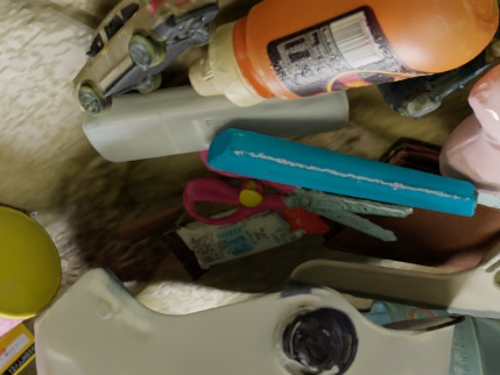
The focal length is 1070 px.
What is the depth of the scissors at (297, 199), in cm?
60.8
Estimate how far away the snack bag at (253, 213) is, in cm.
65.8
